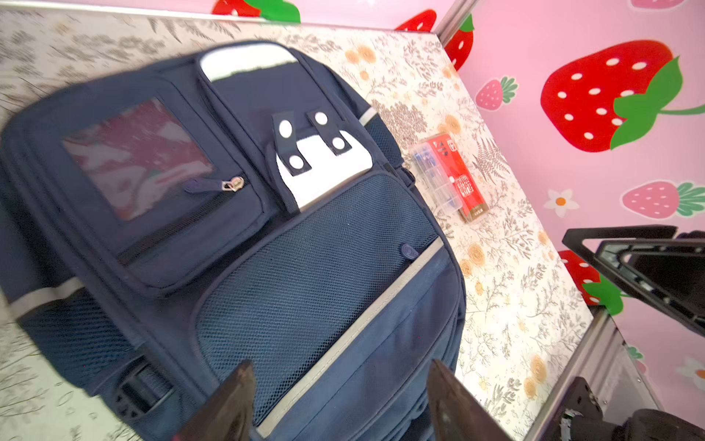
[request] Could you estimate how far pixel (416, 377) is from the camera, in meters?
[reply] About 0.216 meters
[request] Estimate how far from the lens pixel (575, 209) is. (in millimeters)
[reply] About 543 millimeters
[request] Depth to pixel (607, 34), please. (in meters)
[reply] About 0.435 meters
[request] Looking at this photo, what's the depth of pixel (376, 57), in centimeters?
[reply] About 48.5 centimeters
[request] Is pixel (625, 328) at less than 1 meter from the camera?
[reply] Yes
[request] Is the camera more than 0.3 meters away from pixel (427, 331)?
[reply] No
